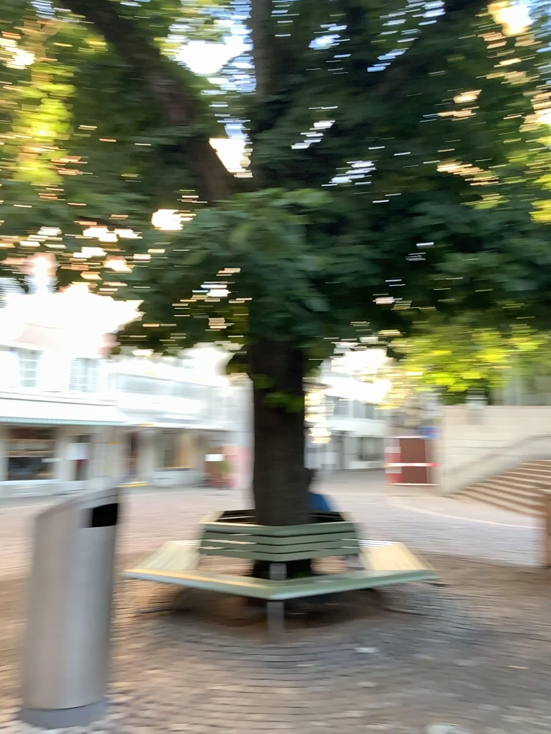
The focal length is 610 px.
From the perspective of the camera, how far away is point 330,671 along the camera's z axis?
3.79 m

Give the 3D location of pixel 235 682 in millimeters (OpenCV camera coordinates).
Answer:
(-231, 1911, 3609)

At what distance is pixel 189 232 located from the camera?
13.3ft

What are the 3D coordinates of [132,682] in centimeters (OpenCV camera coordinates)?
(-84, 191, 362)

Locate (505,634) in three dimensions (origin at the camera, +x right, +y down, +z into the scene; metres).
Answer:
(1.70, 2.03, 4.51)

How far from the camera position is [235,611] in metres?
4.95

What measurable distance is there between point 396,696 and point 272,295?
2.90m

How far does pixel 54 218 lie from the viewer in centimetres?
403

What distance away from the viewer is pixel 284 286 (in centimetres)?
472

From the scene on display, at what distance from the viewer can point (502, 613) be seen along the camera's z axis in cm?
498

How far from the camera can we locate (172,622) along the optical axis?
15.4ft

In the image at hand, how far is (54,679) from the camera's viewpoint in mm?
3160

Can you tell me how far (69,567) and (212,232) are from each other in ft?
6.99

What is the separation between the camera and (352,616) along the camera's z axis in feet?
15.9
